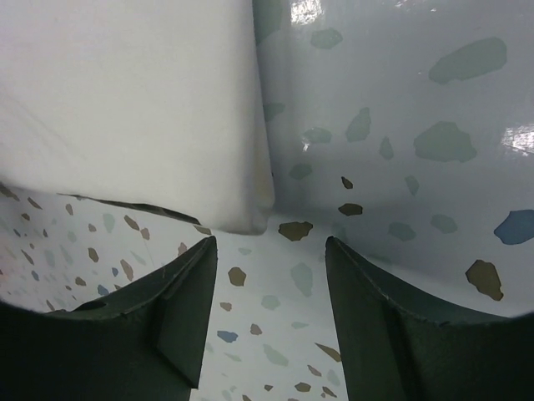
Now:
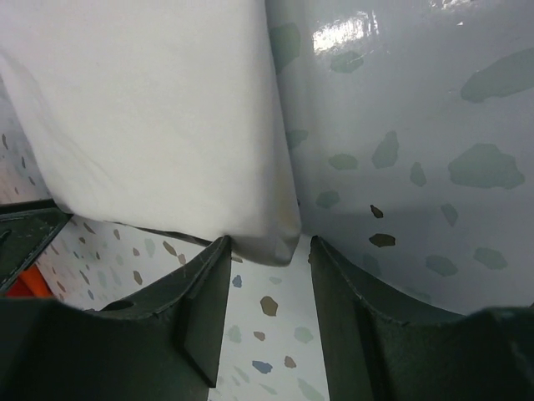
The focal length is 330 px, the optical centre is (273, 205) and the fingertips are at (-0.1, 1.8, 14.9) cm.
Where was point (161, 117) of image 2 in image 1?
[134, 84]
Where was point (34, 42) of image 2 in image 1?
out of view
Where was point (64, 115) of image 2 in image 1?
[13, 77]
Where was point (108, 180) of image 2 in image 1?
[66, 149]
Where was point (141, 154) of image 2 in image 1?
[108, 122]
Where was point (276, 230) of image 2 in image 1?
[254, 202]
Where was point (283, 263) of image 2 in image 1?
[256, 233]
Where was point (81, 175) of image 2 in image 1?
[32, 144]
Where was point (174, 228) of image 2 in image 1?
[144, 200]
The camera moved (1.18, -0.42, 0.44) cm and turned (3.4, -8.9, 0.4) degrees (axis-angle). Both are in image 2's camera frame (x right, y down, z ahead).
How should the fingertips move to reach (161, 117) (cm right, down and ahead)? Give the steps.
In image 1: (134, 84)
Lens distortion: small
Without the rotation = (134, 84) rotated by (-3.4, 8.9, -0.4) degrees = (192, 112)
Disparity in x = 192 − 161 = 31 px
Pixels from centre = 192 − 273 = -81 px
Depth = (focal length × move right − pixels from centre × move ahead) ÷ disparity = (330 × 1.18 − (-81) × 0.44) ÷ 31 = (389.4 − (-35.64)) ÷ 31 = 425.04 ÷ 31 = 13.7 cm
Right of the camera = (x − centre x) × depth ÷ focal length = (161 − 273) × 13.7 ÷ 330 = -4.6 cm
Down from the camera = (y − centre y) × depth ÷ focal length = (117 − 205) × 13.7 ÷ 330 = -3.7 cm
Offset = (right, down, depth) − fingertips = (-4.6, -3.7, 13.7) − (-0.1, 1.8, 14.9) = (-4.5, -5.5, -1.2) cm
If I closed now, would that point be between the fingertips? no
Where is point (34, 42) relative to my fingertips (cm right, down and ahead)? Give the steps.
In image 1: out of view, so can't triangulate
Depth ≈ 17.9 cm
Right of the camera ≈ -13.2 cm
Down from the camera ≈ -9.0 cm
Offset = (right, down, depth) − fingertips = (-13.2, -9.0, 17.9) − (-0.1, 1.8, 14.9) = (-13.1, -10.8, 3.0) cm
If I closed now, would that point be between the fingertips? no
